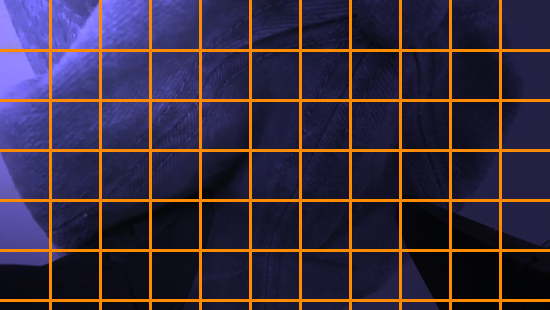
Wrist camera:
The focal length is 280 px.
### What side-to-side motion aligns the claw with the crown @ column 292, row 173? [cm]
left 0.5

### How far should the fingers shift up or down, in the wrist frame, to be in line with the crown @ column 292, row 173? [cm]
up 1.7

